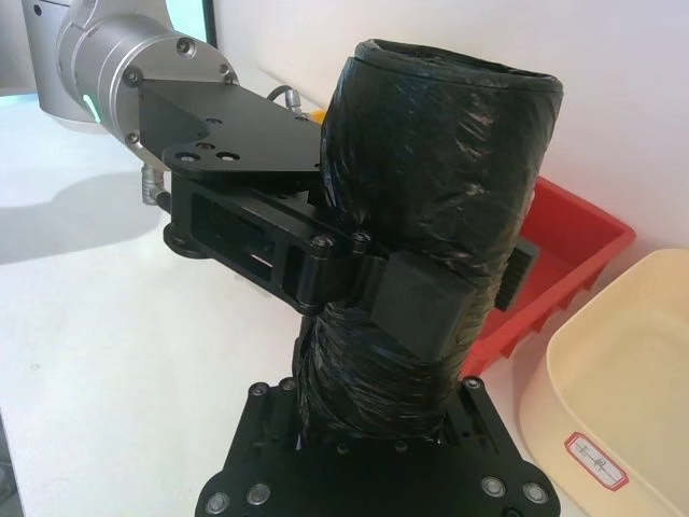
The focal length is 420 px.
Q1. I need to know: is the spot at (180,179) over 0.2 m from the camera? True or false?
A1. false

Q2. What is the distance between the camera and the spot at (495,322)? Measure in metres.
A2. 0.384 m

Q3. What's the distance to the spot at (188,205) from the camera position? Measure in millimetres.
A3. 100 mm

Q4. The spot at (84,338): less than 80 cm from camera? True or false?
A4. true

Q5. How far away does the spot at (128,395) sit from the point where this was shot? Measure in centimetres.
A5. 31.0 cm

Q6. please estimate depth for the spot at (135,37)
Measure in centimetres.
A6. 16.1 cm

